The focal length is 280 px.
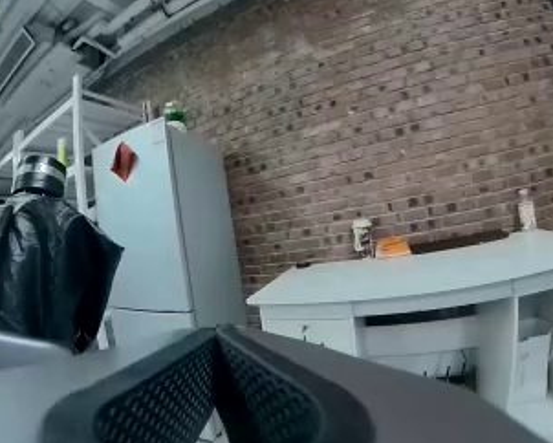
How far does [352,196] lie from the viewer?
1.39 m

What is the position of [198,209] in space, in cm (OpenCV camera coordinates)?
(-35.0, -5.1, 121.9)

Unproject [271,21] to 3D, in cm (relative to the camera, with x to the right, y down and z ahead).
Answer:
(1.8, -120.6, 143.9)

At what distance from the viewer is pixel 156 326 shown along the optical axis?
3.575 ft

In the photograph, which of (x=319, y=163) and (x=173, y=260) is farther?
(x=319, y=163)

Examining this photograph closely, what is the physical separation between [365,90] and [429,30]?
477mm

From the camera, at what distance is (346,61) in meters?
1.33

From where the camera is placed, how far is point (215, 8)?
5.072ft

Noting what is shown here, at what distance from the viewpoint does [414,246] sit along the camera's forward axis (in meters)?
1.30

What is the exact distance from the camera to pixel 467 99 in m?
1.17

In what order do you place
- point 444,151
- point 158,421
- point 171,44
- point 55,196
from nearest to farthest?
point 158,421, point 55,196, point 444,151, point 171,44

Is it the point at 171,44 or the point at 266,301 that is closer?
the point at 266,301

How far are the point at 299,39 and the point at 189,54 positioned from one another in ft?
2.56

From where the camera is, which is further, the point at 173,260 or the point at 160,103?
the point at 160,103

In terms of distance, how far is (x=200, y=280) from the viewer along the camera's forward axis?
3.792 feet

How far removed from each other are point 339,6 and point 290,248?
1.38m

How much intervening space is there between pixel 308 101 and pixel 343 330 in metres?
1.12

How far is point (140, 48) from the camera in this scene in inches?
68.29

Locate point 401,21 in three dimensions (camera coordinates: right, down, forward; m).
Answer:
(0.704, -1.012, 1.219)

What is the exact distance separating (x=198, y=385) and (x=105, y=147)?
1.37m

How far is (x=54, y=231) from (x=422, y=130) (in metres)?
1.47

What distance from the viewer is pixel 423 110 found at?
4.084ft

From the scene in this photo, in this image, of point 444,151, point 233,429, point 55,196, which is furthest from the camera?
point 444,151
